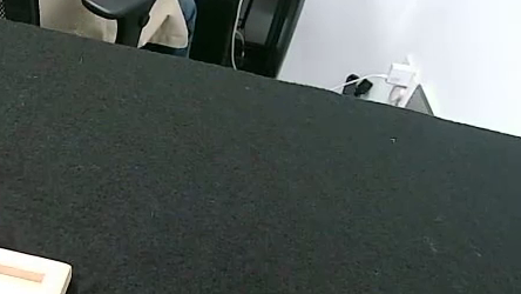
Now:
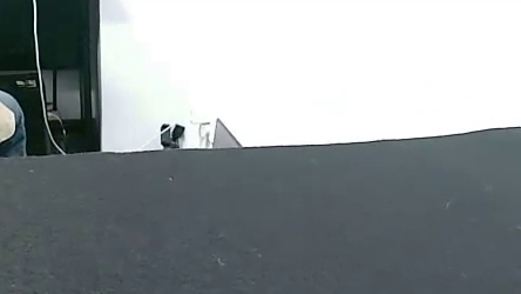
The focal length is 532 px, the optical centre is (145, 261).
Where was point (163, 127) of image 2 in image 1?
[350, 78]
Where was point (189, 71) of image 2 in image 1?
[405, 23]
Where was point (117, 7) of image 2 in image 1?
out of view
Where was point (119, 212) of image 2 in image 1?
[330, 159]
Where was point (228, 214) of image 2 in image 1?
[450, 198]
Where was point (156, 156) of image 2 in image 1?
[382, 111]
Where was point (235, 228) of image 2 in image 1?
[456, 216]
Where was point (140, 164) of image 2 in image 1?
[362, 113]
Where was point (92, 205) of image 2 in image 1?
[303, 143]
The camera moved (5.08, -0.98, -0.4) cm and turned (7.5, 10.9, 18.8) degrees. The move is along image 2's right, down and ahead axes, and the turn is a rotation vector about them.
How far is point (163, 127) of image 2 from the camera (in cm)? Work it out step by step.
Same point in image 1: (350, 78)
Lens distortion: small
With the camera's turn undone = (350, 78) rotated by (-7.5, -10.9, -18.8) degrees = (184, 122)
Parallax in x = 184 − 163 = 21 px
Pixels from centre = 184 − 145 = 39 px
Depth = (focal length × move right − pixels from centre × move ahead) ÷ parallax = (532 × 5.08 − 39 × (-0.4)) ÷ 21 = (2702.56 − (-15.6)) ÷ 21 = 2718.16 ÷ 21 = 129.4 cm
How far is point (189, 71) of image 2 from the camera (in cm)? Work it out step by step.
Same point in image 1: (405, 23)
Lens distortion: small
With the camera's turn undone = (405, 23) rotated by (-7.5, -10.9, -18.8) degrees = (212, 65)
Parallax in x = 212 − 189 = 23 px
Pixels from centre = 212 − 145 = 67 px
Depth = (focal length × move right − pixels from centre × move ahead) ÷ parallax = (532 × 5.08 − 67 × (-0.4)) ÷ 23 = (2702.56 − (-26.8)) ÷ 23 = 2729.36 ÷ 23 = 118.7 cm
